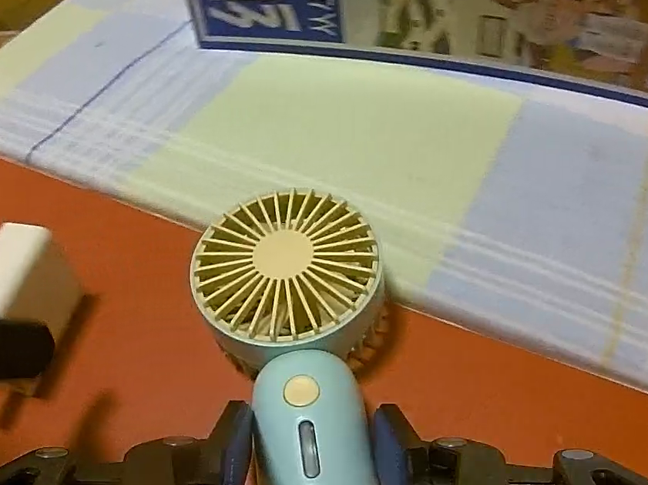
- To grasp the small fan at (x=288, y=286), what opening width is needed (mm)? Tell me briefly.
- About 51 millimetres, judging by the image.
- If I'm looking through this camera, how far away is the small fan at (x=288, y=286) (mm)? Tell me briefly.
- It's 149 millimetres away.
